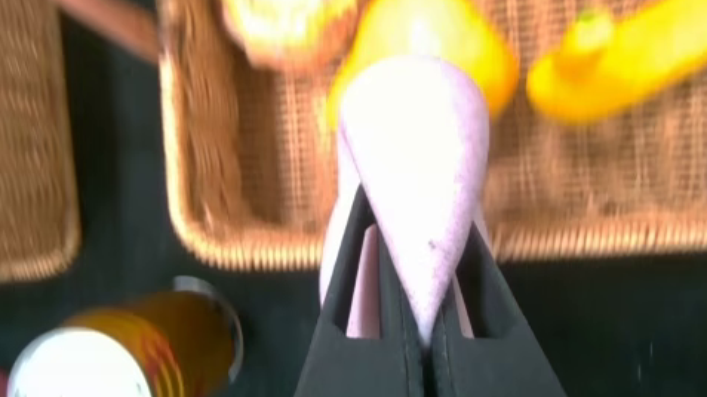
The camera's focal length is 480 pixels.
Report the depth value at the yellow fruit located at (432, 27). Answer in a sentence.
Answer:
In this image, the depth of the yellow fruit located at (432, 27) is roughly 7.3 inches.
How distant is the yellow fruit located at (432, 27) from pixel (541, 132)? Answer in a sentence.
Answer:
Measured point to point, pixel (541, 132) and the yellow fruit located at (432, 27) are 3.6 inches apart.
depth from camera for pixel (61, 248)
Answer in a sentence.
Answer:
Pixel (61, 248) appears at a camera distance of 10.7 inches.
Tell me how far into the scene pixel (544, 17) sits, measured from the camera. Answer in a sentence.
Answer:
Measured from the camera, pixel (544, 17) is 9.5 inches away.
How far does the camera sit from pixel (122, 356)? Answer in a sentence.
Answer:
The camera sees pixel (122, 356) at a depth of 7.3 inches.
Camera distance of pixel (541, 132)? Answer in a sentence.
Answer:
The range from the camera to pixel (541, 132) is 9.6 inches.
Say the depth of pixel (571, 356). Answer in a sentence.
Answer:
Looking through the camera, pixel (571, 356) is about 9.8 inches away.
Report the depth value at pixel (276, 345). Answer in a sentence.
Answer:
As far as I can tell, pixel (276, 345) is 10.6 inches from the camera.
